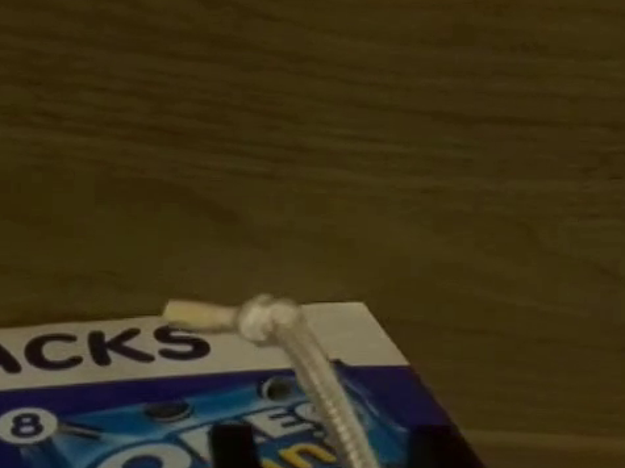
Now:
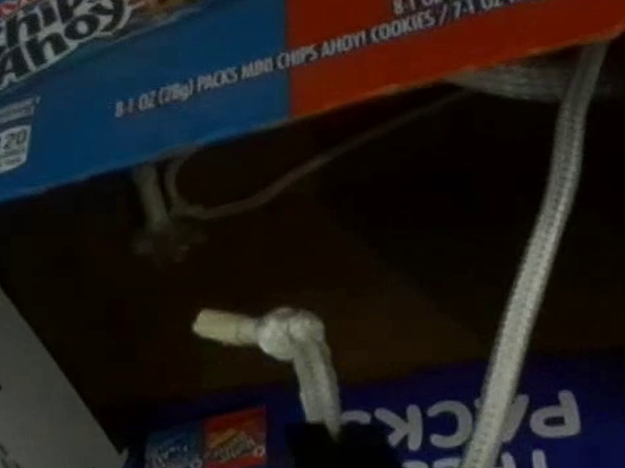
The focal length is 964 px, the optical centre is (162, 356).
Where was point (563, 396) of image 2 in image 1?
out of view
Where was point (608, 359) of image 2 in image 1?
out of view
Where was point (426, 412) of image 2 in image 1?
out of view
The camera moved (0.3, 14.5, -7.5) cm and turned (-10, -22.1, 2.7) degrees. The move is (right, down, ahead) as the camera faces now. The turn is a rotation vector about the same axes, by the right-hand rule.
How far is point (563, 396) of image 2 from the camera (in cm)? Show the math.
In image 1: out of view, so can't triangulate
Depth by eye: about 30.6 cm
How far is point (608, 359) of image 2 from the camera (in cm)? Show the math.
In image 1: out of view, so can't triangulate
Depth by eye: about 31.2 cm
